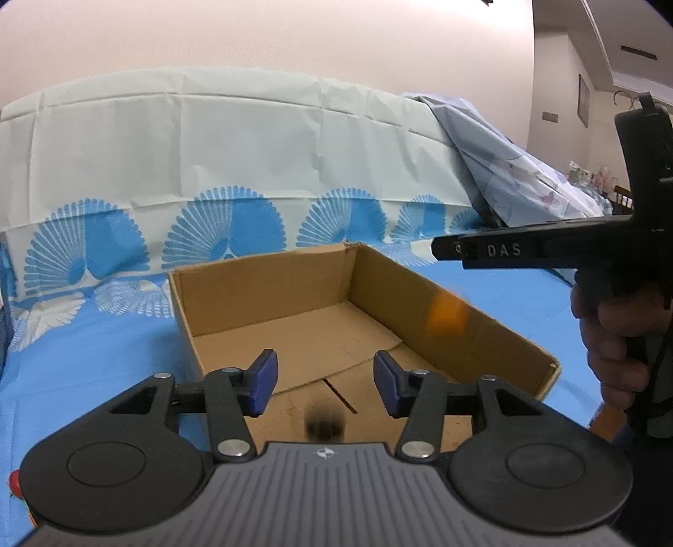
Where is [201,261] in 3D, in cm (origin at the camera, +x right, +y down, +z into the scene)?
(-25.3, -4.1, 59.5)

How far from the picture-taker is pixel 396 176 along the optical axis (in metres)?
0.831

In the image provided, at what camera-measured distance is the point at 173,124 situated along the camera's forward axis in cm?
49.4

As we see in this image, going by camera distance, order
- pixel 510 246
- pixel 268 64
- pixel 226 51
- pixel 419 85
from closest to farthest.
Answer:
1. pixel 510 246
2. pixel 226 51
3. pixel 268 64
4. pixel 419 85

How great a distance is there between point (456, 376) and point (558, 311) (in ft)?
1.474

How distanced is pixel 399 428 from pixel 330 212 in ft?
1.817

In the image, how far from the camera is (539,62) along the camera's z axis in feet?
6.250

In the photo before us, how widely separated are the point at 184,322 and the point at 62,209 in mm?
418

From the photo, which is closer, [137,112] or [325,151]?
[137,112]

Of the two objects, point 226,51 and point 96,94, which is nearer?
point 96,94

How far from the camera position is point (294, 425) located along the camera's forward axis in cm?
29.6

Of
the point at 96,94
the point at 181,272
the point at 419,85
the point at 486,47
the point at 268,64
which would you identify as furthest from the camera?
the point at 486,47

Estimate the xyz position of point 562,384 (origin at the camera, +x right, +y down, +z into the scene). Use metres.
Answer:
(0.374, 0.163, 0.376)

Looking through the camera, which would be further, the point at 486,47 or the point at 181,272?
the point at 486,47

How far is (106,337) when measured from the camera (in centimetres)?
39.0

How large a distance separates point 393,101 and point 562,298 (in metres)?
0.717

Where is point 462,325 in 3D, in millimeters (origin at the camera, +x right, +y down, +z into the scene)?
(159, 51, 343)

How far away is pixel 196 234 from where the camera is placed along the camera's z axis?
57.3cm

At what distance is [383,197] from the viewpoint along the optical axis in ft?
2.696

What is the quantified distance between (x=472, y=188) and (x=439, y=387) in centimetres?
113.3

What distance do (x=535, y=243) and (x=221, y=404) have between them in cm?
15.4

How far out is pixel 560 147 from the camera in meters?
2.224

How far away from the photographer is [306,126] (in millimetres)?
655
